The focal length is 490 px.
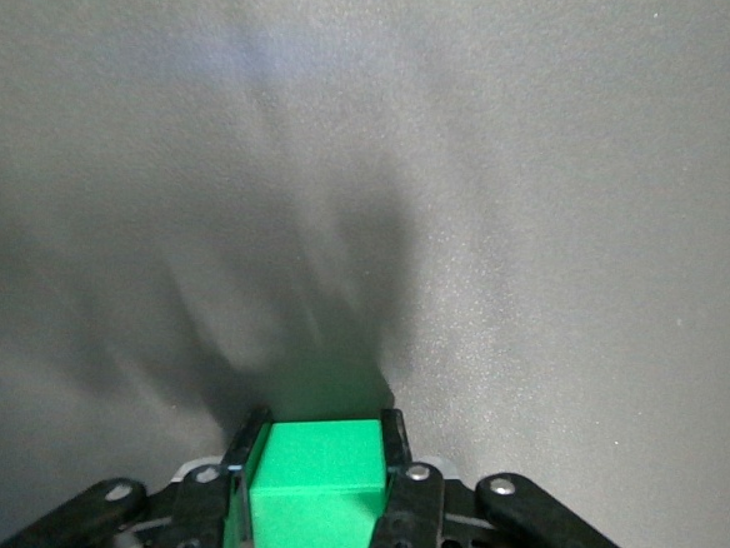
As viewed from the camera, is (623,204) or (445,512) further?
(623,204)

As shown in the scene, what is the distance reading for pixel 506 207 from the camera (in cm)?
14.2

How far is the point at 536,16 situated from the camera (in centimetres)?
12.6

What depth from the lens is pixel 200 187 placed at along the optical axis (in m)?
0.13

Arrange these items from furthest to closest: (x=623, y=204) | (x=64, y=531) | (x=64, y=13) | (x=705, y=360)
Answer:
1. (x=705, y=360)
2. (x=623, y=204)
3. (x=64, y=13)
4. (x=64, y=531)

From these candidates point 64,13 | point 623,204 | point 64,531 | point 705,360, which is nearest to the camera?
point 64,531

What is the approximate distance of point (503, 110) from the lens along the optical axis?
0.436 feet

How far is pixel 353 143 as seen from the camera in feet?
0.43

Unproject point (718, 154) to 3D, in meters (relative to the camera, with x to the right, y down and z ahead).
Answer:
(0.103, -0.035, 0.142)

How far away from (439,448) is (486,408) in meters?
0.02

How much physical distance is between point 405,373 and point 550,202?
6.9cm

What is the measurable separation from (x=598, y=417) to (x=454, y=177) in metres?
0.10

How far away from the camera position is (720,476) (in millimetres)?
183

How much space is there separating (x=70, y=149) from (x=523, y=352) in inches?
5.72

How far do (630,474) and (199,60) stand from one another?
19.8cm

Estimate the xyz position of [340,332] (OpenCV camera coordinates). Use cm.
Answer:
(-0.8, 1.8, 15.0)

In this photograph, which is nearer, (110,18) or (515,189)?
(110,18)

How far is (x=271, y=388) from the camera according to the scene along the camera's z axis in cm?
15.4

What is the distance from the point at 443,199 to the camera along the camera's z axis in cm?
14.0

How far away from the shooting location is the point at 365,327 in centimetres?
15.1

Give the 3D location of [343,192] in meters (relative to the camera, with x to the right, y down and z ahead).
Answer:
(-0.006, -0.023, 0.136)

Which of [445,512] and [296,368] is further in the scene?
[296,368]

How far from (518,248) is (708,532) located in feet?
0.48
